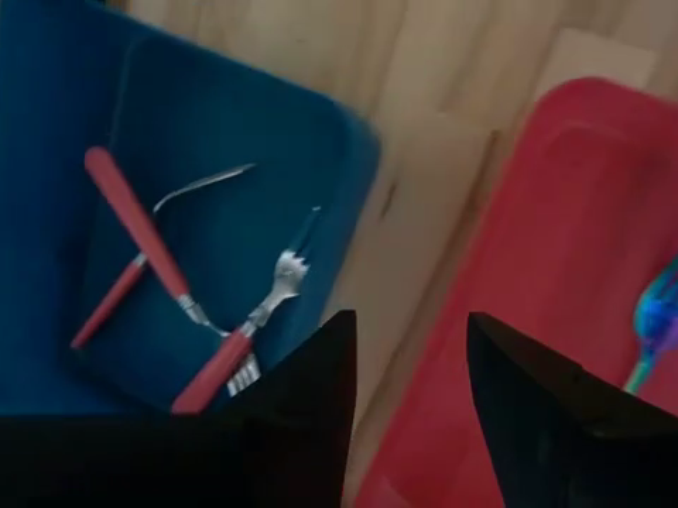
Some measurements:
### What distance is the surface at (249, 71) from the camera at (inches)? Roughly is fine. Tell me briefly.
The surface at (249, 71) sits about 10 in away.

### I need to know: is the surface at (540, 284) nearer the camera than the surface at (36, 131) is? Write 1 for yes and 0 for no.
1

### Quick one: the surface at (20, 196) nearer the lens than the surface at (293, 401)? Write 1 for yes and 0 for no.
0

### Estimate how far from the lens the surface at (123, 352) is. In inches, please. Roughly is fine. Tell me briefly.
13 in.

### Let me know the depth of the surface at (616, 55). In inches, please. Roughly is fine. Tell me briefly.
Estimated at 7 in.

